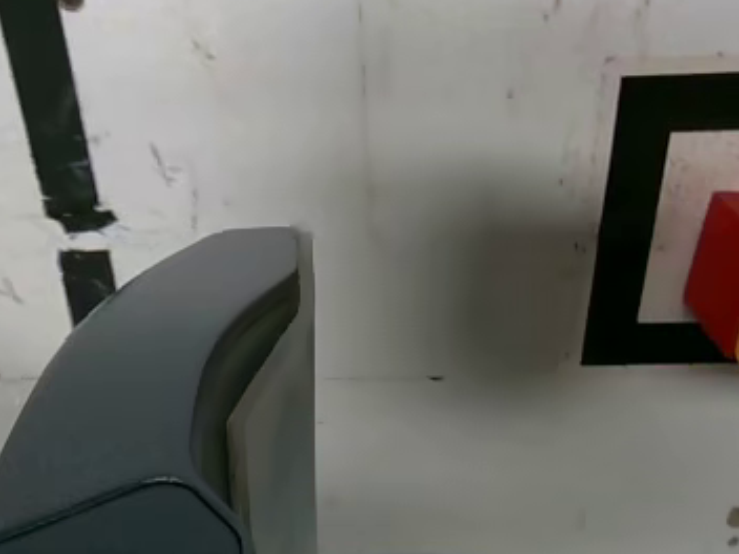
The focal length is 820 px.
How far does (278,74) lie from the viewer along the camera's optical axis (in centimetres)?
25.9

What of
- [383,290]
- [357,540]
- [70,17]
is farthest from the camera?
[357,540]

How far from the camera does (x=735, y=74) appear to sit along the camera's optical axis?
0.264 metres

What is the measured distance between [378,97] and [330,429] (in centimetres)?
13.0

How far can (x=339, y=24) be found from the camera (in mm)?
253

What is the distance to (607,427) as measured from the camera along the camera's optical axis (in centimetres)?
32.3

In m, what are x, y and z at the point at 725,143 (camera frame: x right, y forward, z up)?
(0.111, 0.274, 0.041)

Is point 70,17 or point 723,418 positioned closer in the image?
point 70,17

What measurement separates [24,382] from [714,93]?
26.3 centimetres

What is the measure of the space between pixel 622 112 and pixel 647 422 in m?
0.123

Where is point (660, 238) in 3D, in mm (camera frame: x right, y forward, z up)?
(97, 288, 12)

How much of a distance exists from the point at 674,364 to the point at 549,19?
5.32 inches

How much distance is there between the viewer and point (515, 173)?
0.276m

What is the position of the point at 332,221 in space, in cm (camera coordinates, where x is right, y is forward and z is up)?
(-1.3, 28.2, 1.9)

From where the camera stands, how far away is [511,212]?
282 mm

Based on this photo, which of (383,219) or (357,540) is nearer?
(383,219)

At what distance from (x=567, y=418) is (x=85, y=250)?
192 mm

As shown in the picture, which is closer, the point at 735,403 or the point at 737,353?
the point at 737,353

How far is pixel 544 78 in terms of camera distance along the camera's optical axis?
26.3 centimetres

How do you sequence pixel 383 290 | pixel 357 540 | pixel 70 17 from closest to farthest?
pixel 70 17, pixel 383 290, pixel 357 540

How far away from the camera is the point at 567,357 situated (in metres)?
0.309

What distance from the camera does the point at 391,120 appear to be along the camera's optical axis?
26.7 centimetres
